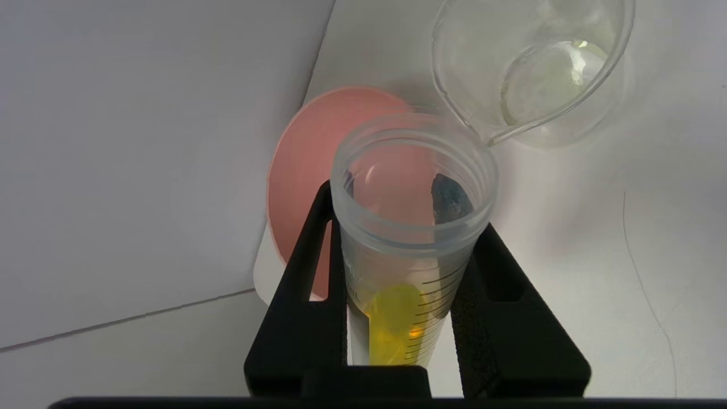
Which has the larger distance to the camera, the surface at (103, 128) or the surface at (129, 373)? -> The surface at (129, 373)
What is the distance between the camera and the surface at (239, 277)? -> 408 mm
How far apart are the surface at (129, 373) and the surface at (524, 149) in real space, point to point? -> 399 mm
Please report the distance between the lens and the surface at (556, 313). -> 241 mm
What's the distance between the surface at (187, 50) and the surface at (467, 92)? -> 208 mm
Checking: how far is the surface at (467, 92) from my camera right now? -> 273 mm
